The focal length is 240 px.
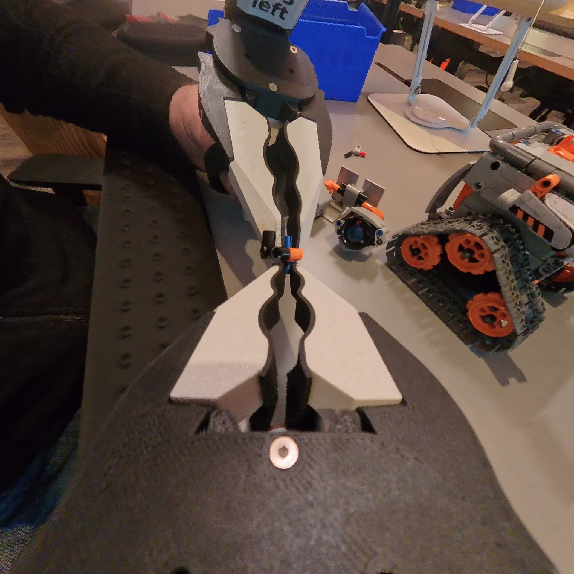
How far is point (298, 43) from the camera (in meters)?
0.399

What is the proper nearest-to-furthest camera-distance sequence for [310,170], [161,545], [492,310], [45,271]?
[161,545]
[310,170]
[492,310]
[45,271]

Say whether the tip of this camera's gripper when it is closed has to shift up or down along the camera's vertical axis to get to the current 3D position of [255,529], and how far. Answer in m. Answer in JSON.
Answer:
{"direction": "down", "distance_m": 0.055}

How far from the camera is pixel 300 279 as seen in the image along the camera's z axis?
11.7 centimetres

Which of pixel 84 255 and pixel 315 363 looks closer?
pixel 315 363

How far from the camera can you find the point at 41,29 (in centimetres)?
21.1

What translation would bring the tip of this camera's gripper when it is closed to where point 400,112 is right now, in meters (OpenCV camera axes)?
(0.214, -0.316, 0.304)

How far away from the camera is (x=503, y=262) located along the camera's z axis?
165 millimetres

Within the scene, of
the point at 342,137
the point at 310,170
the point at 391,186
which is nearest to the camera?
the point at 310,170

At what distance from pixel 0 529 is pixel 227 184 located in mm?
445

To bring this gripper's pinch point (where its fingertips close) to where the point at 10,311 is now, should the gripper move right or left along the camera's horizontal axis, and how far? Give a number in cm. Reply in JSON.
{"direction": "left", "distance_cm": 23.4}

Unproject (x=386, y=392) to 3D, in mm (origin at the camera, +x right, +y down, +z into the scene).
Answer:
(27, 29, 65)

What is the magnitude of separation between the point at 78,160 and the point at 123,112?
394 millimetres

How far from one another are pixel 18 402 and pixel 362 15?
2.649 feet

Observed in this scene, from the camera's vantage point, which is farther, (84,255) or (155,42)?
(155,42)

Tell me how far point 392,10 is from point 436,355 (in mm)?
1257

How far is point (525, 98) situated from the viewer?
2.228m

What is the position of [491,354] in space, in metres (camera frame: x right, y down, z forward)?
(0.173, 0.057, 0.203)

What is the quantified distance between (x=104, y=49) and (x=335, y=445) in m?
0.365

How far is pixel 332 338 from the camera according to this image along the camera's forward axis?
0.269ft

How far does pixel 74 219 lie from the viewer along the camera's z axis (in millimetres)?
319

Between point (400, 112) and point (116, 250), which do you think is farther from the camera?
point (400, 112)

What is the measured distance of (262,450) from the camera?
0.163 ft

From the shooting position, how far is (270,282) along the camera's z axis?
0.111 metres

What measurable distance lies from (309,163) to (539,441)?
251 millimetres

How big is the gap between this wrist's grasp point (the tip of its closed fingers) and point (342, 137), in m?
0.343

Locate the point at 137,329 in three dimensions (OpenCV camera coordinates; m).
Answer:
(-0.106, 0.030, 0.171)
